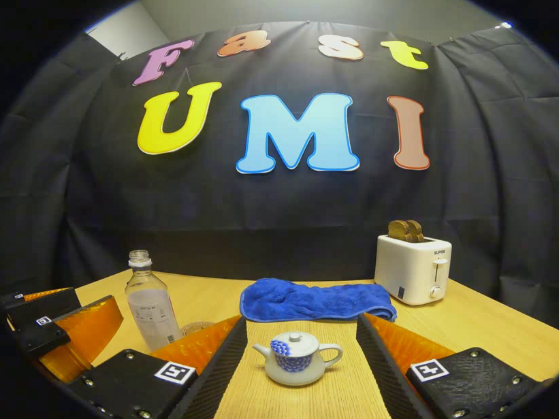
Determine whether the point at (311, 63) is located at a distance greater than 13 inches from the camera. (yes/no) yes
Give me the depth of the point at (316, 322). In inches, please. 14.6 inches
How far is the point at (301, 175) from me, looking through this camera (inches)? 25.3 inches
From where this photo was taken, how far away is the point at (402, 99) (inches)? 25.0 inches
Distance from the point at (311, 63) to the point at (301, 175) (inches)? 22.1 inches
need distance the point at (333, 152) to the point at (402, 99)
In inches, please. 16.1 inches
